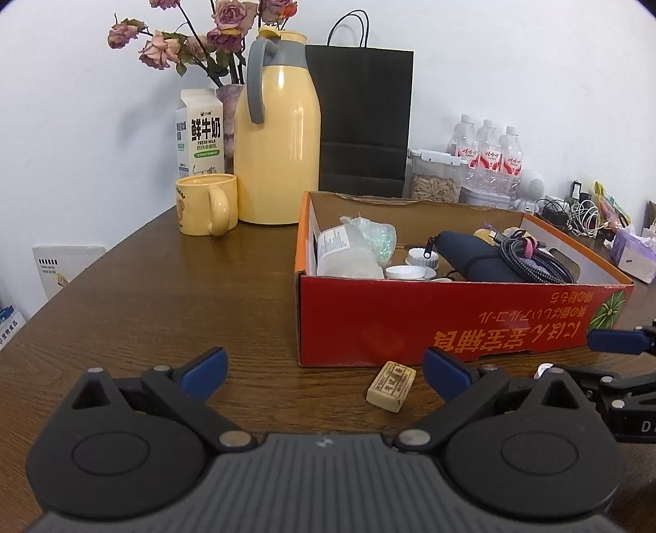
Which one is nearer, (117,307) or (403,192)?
(117,307)

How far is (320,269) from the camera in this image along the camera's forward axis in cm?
20.6

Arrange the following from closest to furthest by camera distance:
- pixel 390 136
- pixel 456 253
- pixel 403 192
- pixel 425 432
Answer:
pixel 425 432 < pixel 456 253 < pixel 390 136 < pixel 403 192

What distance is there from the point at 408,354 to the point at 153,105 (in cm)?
78.2

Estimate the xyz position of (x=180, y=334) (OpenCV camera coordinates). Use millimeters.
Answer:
(-117, 49, 224)

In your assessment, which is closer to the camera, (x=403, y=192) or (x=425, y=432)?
(x=425, y=432)

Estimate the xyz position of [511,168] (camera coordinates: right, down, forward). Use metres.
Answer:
(0.439, -0.252, 0.600)

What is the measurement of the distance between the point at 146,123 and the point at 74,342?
646 mm

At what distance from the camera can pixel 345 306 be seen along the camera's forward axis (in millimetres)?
174

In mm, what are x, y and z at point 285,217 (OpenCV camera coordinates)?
(-62, -87, 459)

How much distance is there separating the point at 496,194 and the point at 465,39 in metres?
0.39

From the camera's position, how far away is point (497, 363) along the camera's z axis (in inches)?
8.11

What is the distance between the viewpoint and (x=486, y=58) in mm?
526

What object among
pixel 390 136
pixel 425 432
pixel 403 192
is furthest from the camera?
pixel 403 192

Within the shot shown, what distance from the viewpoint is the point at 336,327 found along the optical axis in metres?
0.18

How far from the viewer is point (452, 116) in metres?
0.60

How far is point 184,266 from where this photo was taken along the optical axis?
0.33 metres

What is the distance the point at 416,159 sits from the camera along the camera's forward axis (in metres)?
0.54

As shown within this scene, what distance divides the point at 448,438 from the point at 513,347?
187 mm

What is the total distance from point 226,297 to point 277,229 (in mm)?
194

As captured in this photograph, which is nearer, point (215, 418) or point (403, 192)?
point (215, 418)

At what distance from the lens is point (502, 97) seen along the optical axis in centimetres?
56.9

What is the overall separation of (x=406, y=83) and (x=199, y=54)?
1.334ft
